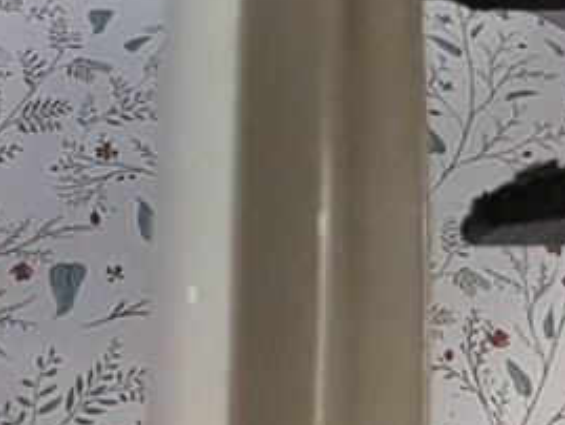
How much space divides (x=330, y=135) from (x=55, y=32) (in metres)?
0.481

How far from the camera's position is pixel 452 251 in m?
0.411

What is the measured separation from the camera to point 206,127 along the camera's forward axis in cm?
4.9

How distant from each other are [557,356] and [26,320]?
28.1cm

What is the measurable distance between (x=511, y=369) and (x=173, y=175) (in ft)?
1.163

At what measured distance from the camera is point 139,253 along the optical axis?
38.2cm

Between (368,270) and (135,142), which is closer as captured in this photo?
(368,270)

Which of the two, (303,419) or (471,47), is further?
(471,47)

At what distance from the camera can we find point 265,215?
4.8 centimetres

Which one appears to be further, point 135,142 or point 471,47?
point 471,47

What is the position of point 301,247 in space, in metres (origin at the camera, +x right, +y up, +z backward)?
(0.001, -0.002, -0.048)

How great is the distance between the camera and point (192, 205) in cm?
4.9

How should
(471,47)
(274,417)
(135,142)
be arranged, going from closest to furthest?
1. (274,417)
2. (135,142)
3. (471,47)

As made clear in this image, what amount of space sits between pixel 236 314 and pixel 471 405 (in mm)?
332

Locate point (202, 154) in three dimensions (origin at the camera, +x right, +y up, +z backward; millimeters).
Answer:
(-5, 4, -49)

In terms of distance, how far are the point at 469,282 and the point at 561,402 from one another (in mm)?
87

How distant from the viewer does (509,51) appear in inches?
21.59

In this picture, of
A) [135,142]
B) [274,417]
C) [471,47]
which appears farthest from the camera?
[471,47]

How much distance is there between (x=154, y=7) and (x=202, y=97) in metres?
0.500

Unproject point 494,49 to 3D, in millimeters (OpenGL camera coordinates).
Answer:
(171, 127, -547)

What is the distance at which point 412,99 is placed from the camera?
64 mm

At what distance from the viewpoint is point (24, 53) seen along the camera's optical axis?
465 mm

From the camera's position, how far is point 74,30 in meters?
0.487
